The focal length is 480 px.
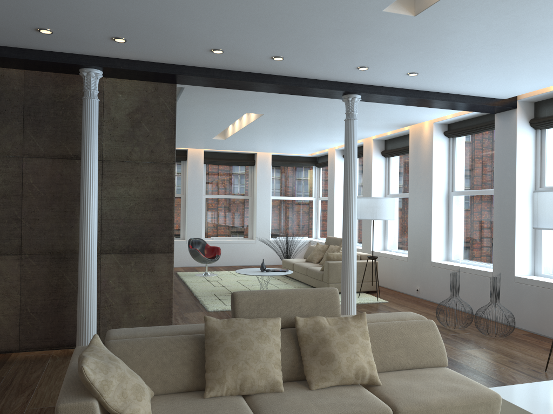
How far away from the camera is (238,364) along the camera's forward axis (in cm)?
288

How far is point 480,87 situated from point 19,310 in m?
5.67

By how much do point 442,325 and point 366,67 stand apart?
11.6 ft

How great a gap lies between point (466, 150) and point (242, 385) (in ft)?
20.5

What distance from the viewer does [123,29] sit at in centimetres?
401

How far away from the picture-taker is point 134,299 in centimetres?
525

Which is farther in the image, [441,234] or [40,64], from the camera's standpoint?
[441,234]

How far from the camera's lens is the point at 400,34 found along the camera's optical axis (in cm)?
402

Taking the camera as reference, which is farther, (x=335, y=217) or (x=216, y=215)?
(x=216, y=215)

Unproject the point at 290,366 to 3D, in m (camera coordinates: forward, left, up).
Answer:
(3.12, -0.09, -1.04)

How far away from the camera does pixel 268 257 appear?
1281cm

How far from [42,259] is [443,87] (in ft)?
16.0

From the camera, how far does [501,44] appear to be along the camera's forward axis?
422 centimetres

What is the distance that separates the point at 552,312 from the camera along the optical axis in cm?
575

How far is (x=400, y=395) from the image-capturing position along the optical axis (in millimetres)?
2913

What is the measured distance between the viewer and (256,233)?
500 inches

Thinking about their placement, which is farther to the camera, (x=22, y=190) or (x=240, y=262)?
(x=240, y=262)

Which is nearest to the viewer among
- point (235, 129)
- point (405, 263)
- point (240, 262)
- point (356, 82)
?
point (356, 82)

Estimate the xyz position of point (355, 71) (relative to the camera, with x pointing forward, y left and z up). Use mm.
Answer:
(5131, -842, 1449)

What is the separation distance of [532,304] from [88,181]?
5461mm

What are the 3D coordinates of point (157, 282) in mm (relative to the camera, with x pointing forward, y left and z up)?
(5325, 1324, -838)

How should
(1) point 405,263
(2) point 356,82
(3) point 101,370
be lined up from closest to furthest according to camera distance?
(3) point 101,370, (2) point 356,82, (1) point 405,263

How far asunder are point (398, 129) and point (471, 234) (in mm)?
2517
